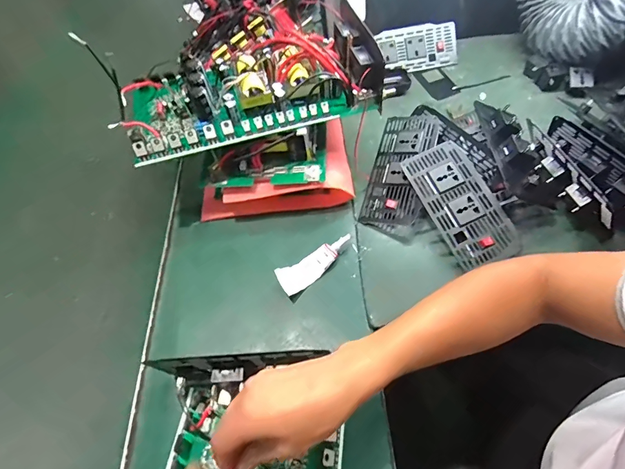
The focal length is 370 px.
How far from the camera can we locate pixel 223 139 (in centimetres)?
50.6

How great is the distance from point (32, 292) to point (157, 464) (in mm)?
468

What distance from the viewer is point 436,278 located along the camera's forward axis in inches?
19.08

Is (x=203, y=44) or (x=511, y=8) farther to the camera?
(x=203, y=44)

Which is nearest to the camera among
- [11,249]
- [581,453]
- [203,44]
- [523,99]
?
[581,453]

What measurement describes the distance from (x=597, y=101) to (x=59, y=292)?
0.988m

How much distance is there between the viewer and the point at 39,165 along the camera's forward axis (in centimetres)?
74.2

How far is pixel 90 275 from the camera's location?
75.8 centimetres

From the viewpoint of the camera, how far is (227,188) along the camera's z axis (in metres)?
0.549

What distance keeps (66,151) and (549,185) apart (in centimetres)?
85.3

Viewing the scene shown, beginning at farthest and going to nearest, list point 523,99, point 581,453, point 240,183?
point 523,99 → point 240,183 → point 581,453

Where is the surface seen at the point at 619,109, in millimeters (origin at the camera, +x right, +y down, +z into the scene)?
(452, -184, 495)

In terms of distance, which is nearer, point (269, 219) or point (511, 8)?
point (269, 219)

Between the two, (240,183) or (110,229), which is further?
(110,229)

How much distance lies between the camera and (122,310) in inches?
30.41

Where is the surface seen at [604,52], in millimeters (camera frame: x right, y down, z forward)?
(507, -315, 587)

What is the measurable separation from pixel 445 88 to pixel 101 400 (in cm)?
86.5

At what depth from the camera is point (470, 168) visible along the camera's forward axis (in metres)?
0.509

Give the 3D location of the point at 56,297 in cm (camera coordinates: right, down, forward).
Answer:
(-46.6, 11.6, 72.6)

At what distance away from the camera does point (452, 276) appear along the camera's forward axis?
47.8 cm

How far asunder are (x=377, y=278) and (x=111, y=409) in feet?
1.837

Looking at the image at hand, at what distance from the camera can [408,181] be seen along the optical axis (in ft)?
1.723

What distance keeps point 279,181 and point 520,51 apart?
22.01 inches
